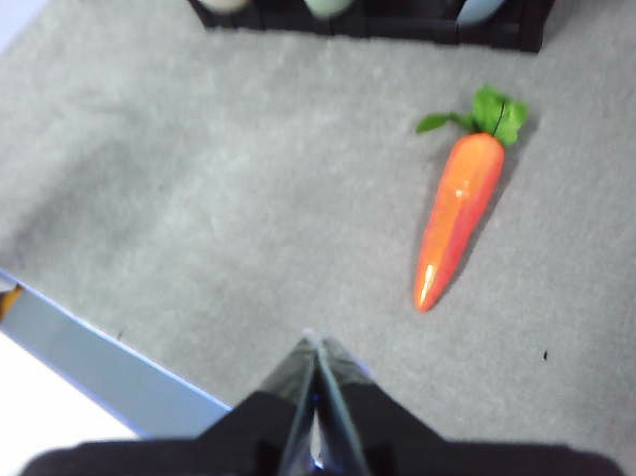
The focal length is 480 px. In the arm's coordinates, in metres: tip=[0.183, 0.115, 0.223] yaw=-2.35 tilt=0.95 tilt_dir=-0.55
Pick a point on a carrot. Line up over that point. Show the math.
Carrot: at (471, 175)
Where the gripper would land: (413, 460)
Offset right in the picture ≈ 0.065 m
Offset up in the picture ≈ 0.183 m
Picture right, in the arm's axes = (cos(yaw), sin(yaw)) = (cos(-2.35), sin(-2.35)) = (-0.703, -0.711)
Picture up, in the arm's axes = (-sin(yaw), cos(yaw)) = (0.711, -0.703)
Move = offset right · picture right + offset up · picture up = 0.065 · (-0.703, -0.711) + 0.183 · (0.711, -0.703) = (0.084, -0.175) m
Goal = tip + move = (0.183, 0.115) + (0.084, -0.175) = (0.267, -0.060) m
Distance to move = √(0.084² + (-0.175)²) = 0.194 m
Lined up before moving (within 0.02 m)? 0.194 ≥ 0.02, so no
